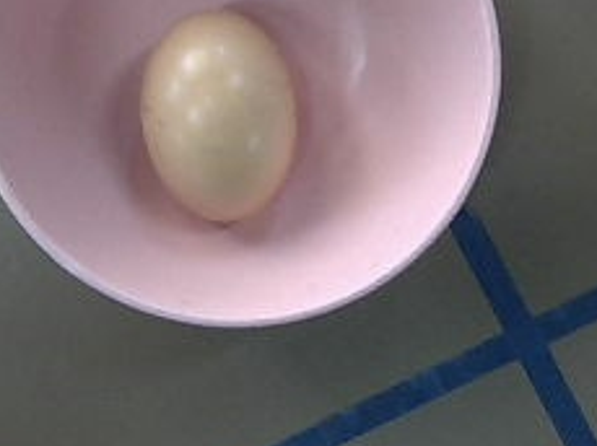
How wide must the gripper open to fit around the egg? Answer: about 0.042 meters
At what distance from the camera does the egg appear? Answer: about 0.322 meters
